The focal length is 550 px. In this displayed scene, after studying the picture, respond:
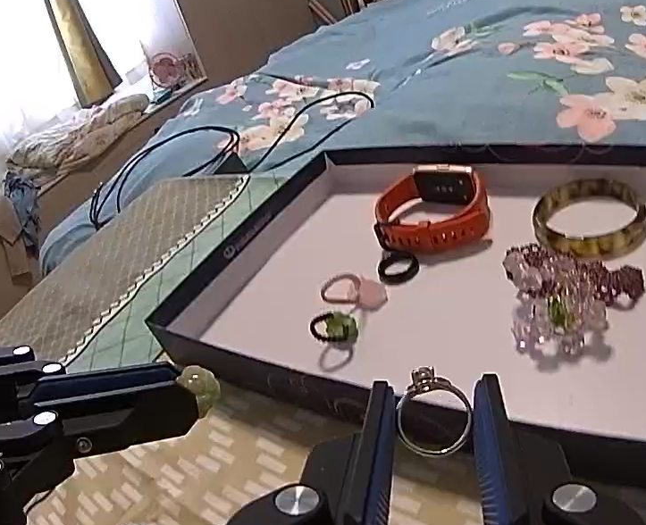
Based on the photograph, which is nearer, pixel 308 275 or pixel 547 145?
pixel 547 145

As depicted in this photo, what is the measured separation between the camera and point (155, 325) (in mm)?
286

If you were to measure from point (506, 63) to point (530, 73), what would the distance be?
1.92 inches

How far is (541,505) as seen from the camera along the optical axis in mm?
75

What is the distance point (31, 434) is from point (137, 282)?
284 mm

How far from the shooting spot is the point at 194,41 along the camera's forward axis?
7.921 feet

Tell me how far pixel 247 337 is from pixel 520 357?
0.494 feet

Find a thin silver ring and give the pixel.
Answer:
[432,420]

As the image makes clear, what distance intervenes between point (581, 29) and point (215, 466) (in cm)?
75.4

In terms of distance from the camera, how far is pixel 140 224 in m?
0.511

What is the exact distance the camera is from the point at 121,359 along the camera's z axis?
0.336m

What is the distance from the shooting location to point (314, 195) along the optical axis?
39.2 cm

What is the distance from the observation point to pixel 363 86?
0.975 meters

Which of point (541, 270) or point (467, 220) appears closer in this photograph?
point (541, 270)

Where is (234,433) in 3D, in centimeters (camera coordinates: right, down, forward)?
(-4.3, 7.9, 24.7)

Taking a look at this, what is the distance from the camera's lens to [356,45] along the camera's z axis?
1218mm

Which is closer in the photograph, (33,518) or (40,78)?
(33,518)

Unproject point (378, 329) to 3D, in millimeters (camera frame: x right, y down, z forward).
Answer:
(27, 33, 267)
